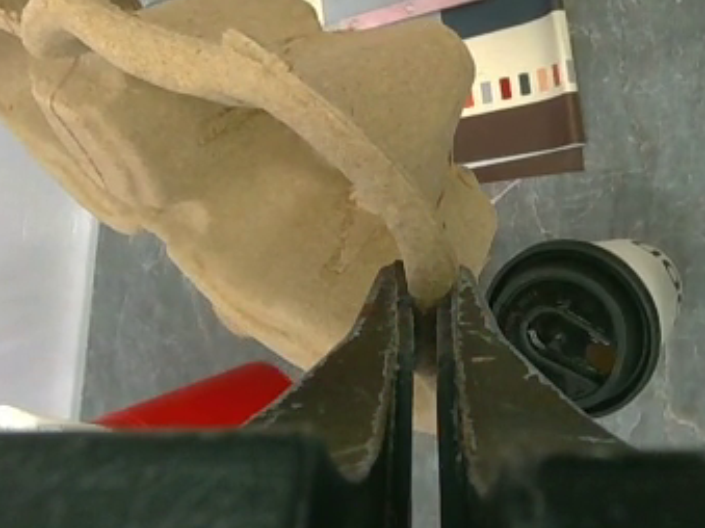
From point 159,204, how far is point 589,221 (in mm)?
358

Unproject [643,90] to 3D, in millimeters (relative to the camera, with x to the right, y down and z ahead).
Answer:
(174, -103, 464)

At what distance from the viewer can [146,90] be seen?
174 millimetres

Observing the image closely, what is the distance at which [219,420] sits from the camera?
600 mm

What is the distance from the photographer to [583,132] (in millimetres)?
489

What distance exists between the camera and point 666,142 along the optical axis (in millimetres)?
462

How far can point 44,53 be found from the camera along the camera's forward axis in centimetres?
16.2

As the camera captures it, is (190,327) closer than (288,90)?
No

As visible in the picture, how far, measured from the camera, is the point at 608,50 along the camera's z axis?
1.554 ft

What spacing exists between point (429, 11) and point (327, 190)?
370 mm

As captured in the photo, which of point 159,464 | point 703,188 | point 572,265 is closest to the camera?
point 159,464

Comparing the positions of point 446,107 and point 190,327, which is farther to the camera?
point 190,327

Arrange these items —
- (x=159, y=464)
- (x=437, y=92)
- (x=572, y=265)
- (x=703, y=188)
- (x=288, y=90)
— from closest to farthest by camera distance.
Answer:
(x=159, y=464) < (x=288, y=90) < (x=437, y=92) < (x=572, y=265) < (x=703, y=188)

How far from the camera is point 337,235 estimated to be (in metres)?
0.200

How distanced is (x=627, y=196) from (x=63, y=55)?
38.8 cm

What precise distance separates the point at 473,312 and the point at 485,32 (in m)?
0.439

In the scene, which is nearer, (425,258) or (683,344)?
(425,258)

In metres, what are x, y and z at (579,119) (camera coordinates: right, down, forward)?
(0.139, -0.089, 0.484)

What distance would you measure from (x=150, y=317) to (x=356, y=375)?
2.242ft

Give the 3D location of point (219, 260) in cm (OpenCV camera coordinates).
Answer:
(-3.3, -0.1, 20.9)

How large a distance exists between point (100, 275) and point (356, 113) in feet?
2.275

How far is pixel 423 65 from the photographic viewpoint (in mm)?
152

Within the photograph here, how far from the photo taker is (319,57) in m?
0.143
